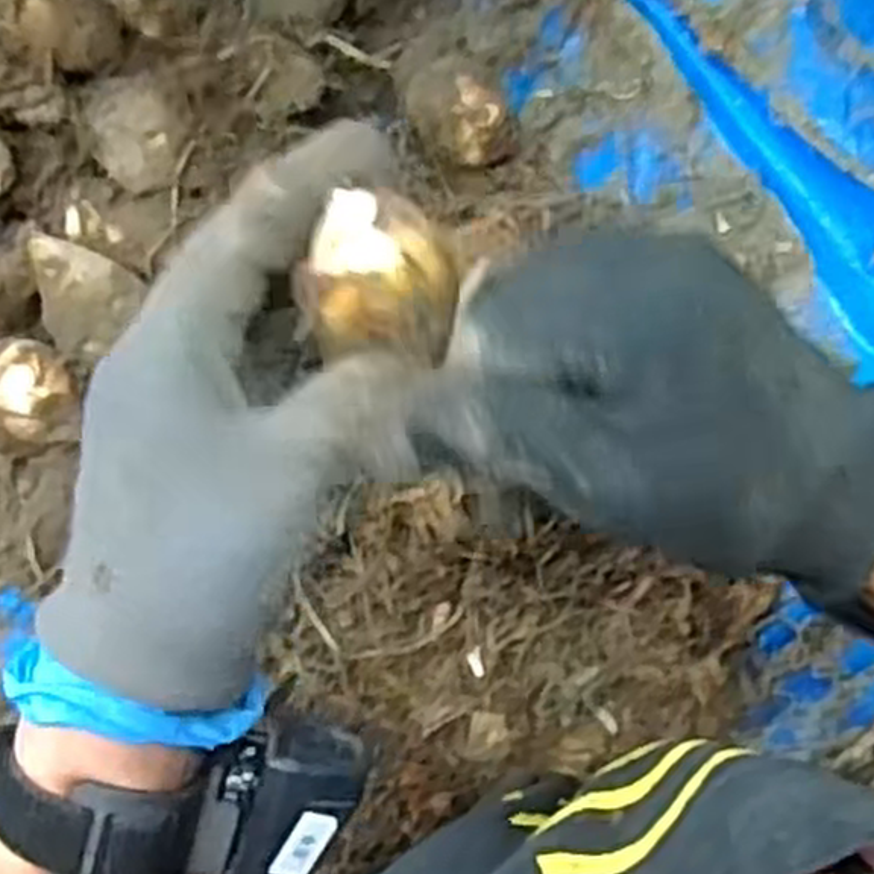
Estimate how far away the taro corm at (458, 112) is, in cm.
49.4
